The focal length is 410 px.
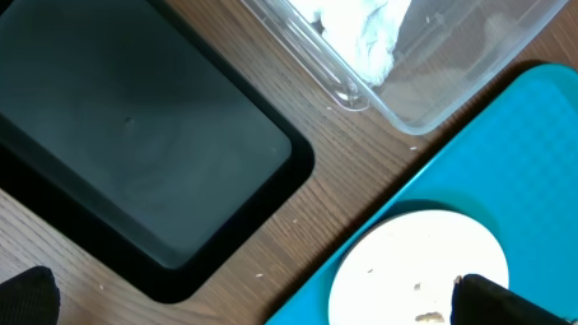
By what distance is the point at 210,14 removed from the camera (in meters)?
0.327

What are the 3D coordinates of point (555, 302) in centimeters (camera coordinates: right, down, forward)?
(29.6, 15.6, 48.8)

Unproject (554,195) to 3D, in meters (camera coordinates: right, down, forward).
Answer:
(0.274, 0.034, 0.448)

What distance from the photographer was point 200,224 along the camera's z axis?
0.375 metres

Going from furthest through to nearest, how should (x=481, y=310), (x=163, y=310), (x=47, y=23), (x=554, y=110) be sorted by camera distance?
1. (x=554, y=110)
2. (x=163, y=310)
3. (x=47, y=23)
4. (x=481, y=310)

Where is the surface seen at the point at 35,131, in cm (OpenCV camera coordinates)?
(-20.9, -2.5, 32.3)

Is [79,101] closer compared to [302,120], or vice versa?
[79,101]

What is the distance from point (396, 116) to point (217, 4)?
0.602 feet

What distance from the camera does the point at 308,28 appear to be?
0.341 meters

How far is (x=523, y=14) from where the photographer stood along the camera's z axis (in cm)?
28.6

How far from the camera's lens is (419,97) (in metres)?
0.388

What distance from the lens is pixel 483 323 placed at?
0.289 feet

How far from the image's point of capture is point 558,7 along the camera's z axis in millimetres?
278

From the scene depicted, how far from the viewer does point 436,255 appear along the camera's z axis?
16.79 inches

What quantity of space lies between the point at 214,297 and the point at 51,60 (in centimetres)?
25.6

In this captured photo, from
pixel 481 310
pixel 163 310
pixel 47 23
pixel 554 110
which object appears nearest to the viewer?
pixel 481 310

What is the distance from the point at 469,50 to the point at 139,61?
29.3 centimetres

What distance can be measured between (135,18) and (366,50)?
0.192 m

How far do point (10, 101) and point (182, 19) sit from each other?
0.502 feet

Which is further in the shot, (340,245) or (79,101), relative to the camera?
(340,245)

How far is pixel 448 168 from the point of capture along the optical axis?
412 millimetres

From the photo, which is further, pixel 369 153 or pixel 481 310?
pixel 369 153

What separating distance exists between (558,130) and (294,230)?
0.917 feet
